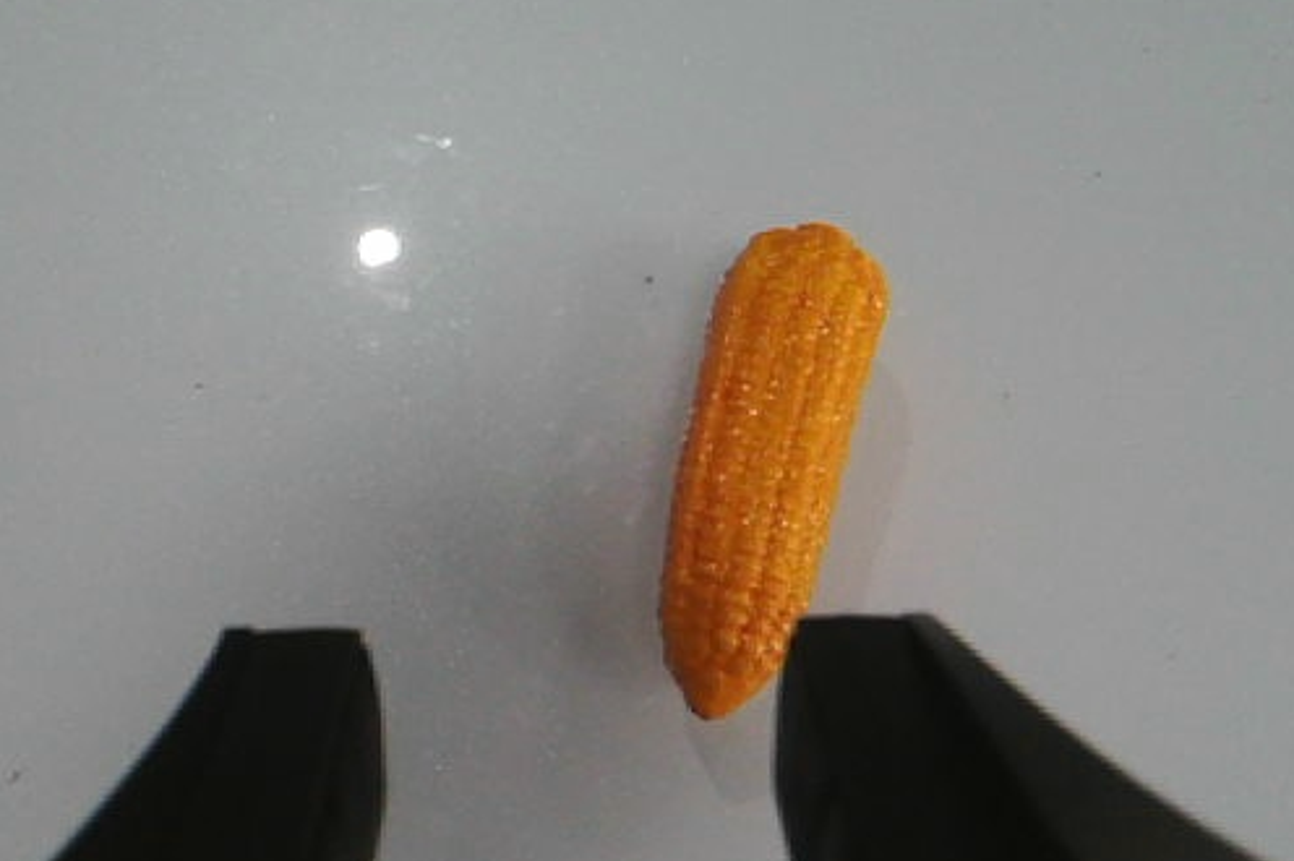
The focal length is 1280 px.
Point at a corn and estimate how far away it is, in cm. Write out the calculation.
Location: (773, 457)
Opposite edges: (695, 714), (824, 221)
Apparent size = √((824 - 695)² + (714 - 221)²) = 510 px
Real size ≈ 13.7 cm
Distance from the camera = focal length × real size / apparent size = 1280 × 13.7 / 510 = 34.4 cm
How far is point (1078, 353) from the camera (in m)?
0.377
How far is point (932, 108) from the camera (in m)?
0.416
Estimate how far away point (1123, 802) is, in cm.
8.0
